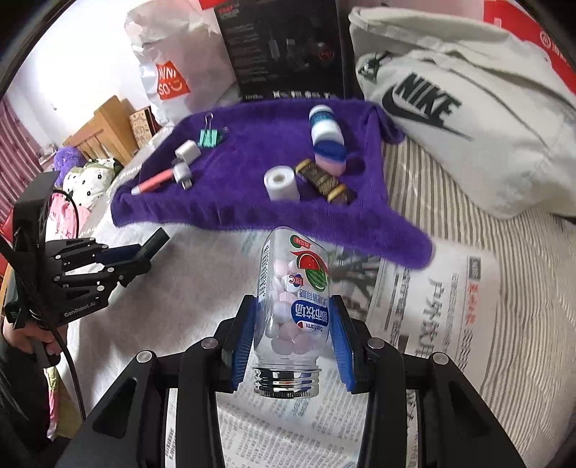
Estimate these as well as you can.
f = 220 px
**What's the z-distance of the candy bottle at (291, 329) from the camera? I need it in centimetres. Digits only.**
9.3

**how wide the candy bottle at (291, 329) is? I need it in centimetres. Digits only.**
3.4

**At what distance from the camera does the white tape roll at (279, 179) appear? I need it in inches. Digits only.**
7.9

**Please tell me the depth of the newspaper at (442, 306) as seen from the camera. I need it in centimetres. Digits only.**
13.9

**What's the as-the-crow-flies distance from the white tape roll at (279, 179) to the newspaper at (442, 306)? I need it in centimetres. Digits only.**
18.0

